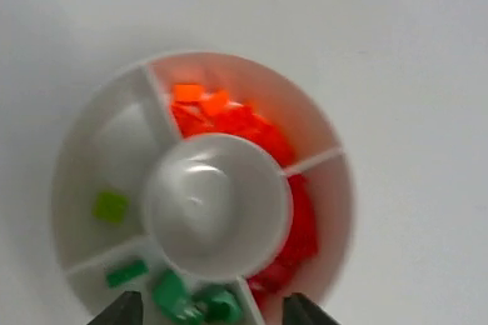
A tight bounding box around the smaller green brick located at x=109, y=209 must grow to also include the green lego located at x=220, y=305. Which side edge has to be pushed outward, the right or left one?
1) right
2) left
1

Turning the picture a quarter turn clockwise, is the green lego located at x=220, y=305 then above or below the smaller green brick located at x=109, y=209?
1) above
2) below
2

